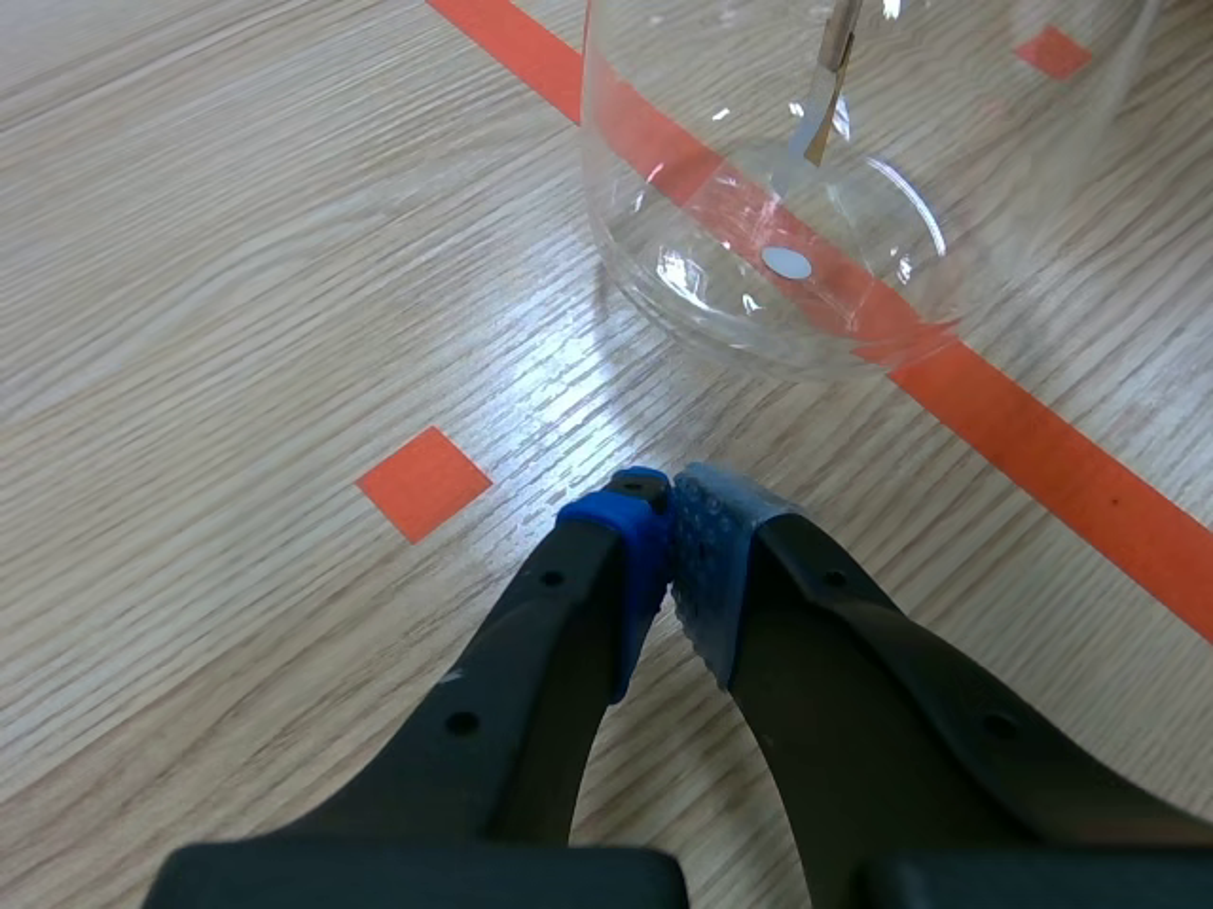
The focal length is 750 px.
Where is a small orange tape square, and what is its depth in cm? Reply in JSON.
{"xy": [427, 481], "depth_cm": 15.1}
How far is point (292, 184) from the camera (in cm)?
19.3
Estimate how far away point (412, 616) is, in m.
0.138
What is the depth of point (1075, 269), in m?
0.175
